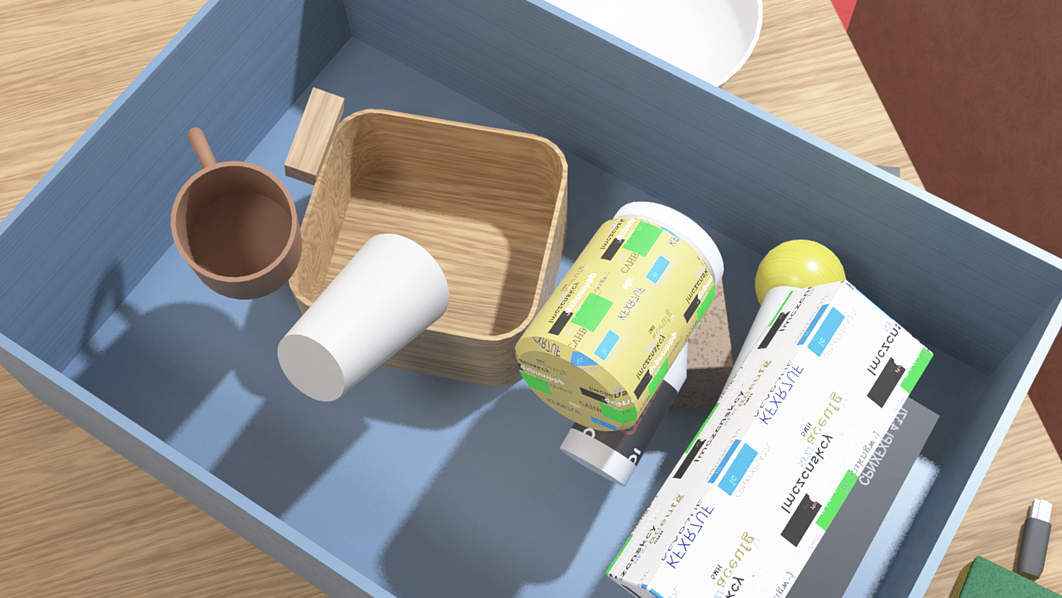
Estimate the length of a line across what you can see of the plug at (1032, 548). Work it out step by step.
Actual size ~ 5.7 cm
Endpoints: (1027, 578), (1042, 500)
Size in pixels = sqrt((1042 - 1027)**2 + (578 - 500)**2) = 79 px
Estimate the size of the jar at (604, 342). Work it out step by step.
Actual size ~ 14.3 cm
Endpoints: (556, 410), (691, 221)
Size in pixels = sqrt((691 - 556)**2 + (410 - 221)**2) = 232 px
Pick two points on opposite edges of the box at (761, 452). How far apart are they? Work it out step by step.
Actual size ~ 9.1 cm
Endpoints: (708, 417), (841, 504)
Size in pixels = sqrt((841 - 708)**2 + (504 - 417)**2) = 159 px
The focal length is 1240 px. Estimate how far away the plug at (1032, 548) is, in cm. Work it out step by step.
Distance = focal length * actual size / size in pixels = 1240 * 5.7 / 79 = 89.5 cm
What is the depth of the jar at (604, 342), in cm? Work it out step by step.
Distance = focal length * actual size / size in pixels = 1240 * 14.3 / 232 = 76.4 cm
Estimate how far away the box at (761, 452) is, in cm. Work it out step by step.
Distance = focal length * actual size / size in pixels = 1240 * 9.1 / 159 = 71.0 cm
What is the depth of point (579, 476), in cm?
89.0
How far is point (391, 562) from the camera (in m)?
0.866
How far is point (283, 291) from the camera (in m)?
0.959
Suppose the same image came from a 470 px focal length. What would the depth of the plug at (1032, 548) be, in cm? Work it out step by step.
Distance = focal length * actual size / size in pixels = 470 * 5.7 / 79 = 33.9 cm
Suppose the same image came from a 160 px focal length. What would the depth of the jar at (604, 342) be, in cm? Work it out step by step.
Distance = focal length * actual size / size in pixels = 160 * 14.3 / 232 = 9.9 cm
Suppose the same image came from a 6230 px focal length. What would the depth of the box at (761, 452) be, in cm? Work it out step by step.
Distance = focal length * actual size / size in pixels = 6230 * 9.1 / 159 = 356.6 cm
